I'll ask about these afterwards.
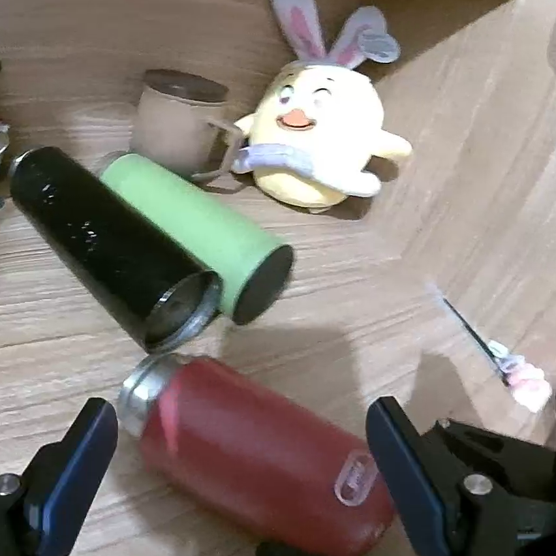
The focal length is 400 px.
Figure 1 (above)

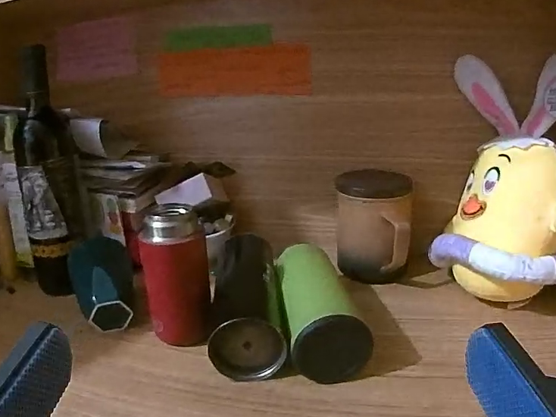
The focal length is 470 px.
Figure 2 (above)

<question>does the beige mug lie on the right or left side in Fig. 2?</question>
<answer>right</answer>
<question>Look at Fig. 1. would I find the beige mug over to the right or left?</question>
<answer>left</answer>
